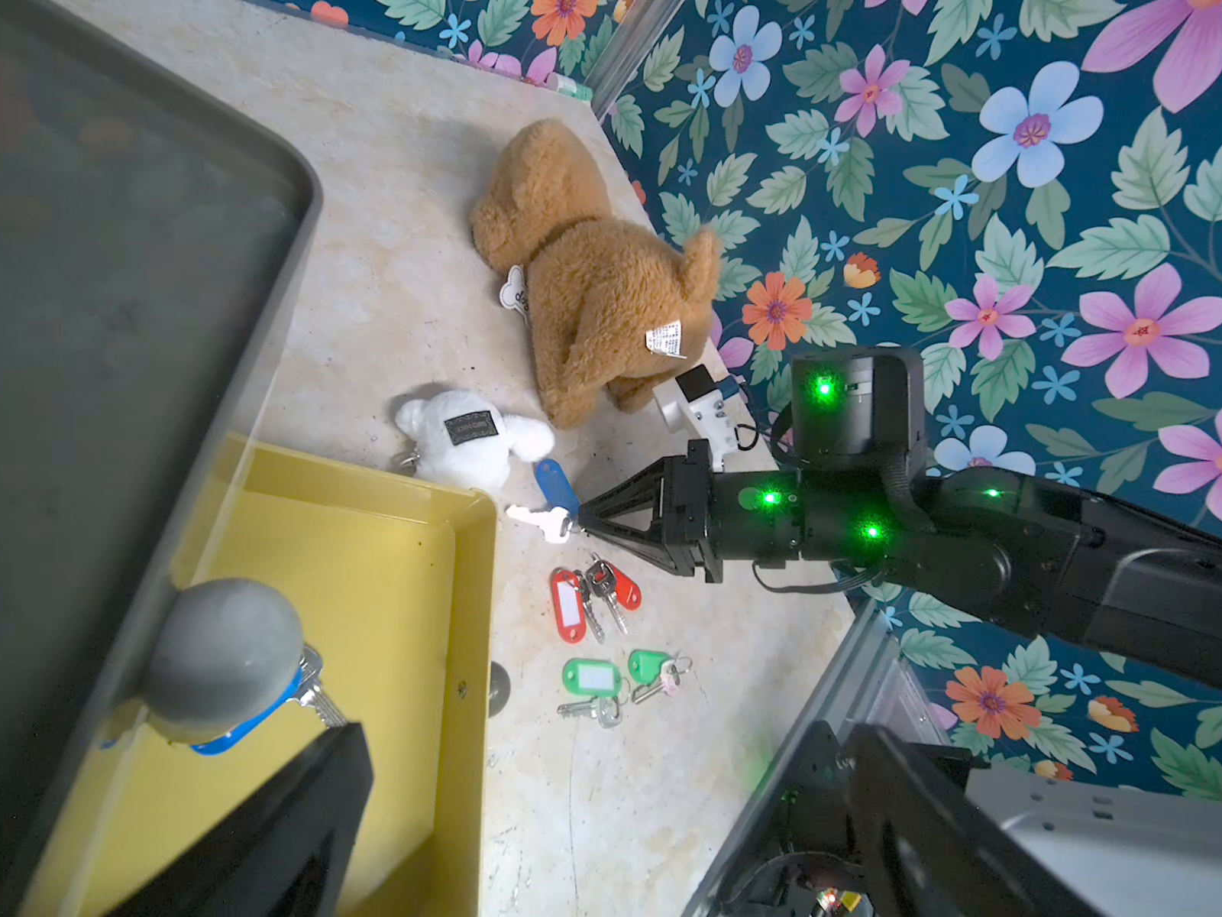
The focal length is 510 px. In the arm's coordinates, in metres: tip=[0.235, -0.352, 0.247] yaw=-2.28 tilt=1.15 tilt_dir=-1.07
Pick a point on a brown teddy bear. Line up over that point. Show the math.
Brown teddy bear: pixel (610, 284)
Where the gripper would land: (327, 781)
Gap right in the picture ~ 0.087 m
Gap up in the picture ~ 0.289 m
Picture right, in the arm's axes = (cos(yaw), sin(yaw)) = (cos(-2.28), sin(-2.28)) = (-0.651, -0.759)
Picture up, in the arm's axes = (-sin(yaw), cos(yaw)) = (0.759, -0.651)
Move = gap right * picture right + gap up * picture up = 0.087 * (-0.651, -0.759) + 0.289 * (0.759, -0.651) = (0.163, -0.254) m
Goal = tip + move = (0.235, -0.352) + (0.163, -0.254) = (0.398, -0.606) m
Distance to move = sqrt(0.163**2 + (-0.254)**2) = 0.302 m
Lined up to begin with (within 0.02 m)? 0.302 >= 0.02, so no
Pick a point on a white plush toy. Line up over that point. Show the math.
White plush toy: pixel (463, 434)
Where the gripper would land: (327, 781)
Gap right in the picture ~ 0.023 m
Gap up in the picture ~ 0.180 m
Picture right, in the arm's axes = (cos(yaw), sin(yaw)) = (cos(-2.28), sin(-2.28)) = (-0.651, -0.759)
Picture up, in the arm's axes = (-sin(yaw), cos(yaw)) = (0.759, -0.651)
Move = gap right * picture right + gap up * picture up = 0.023 * (-0.651, -0.759) + 0.180 * (0.759, -0.651) = (0.122, -0.135) m
Goal = tip + move = (0.235, -0.352) + (0.122, -0.135) = (0.357, -0.487) m
Distance to move = sqrt(0.122**2 + (-0.135)**2) = 0.182 m
Lined up to begin with (within 0.02 m)? 0.182 >= 0.02, so no
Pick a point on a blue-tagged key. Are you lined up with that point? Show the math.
Blue-tagged key: pixel (554, 485)
Where the gripper would land: (327, 781)
Gap right in the picture ~ 0.113 m
Gap up in the picture ~ 0.191 m
Picture right, in the arm's axes = (cos(yaw), sin(yaw)) = (cos(-2.28), sin(-2.28)) = (-0.651, -0.759)
Picture up, in the arm's axes = (-sin(yaw), cos(yaw)) = (0.759, -0.651)
Move = gap right * picture right + gap up * picture up = 0.113 * (-0.651, -0.759) + 0.191 * (0.759, -0.651) = (0.071, -0.210) m
Goal = tip + move = (0.235, -0.352) + (0.071, -0.210) = (0.306, -0.562) m
Distance to move = sqrt(0.071**2 + (-0.210)**2) = 0.222 m
Lined up (within 0.02 m)? 0.222 >= 0.02, so no
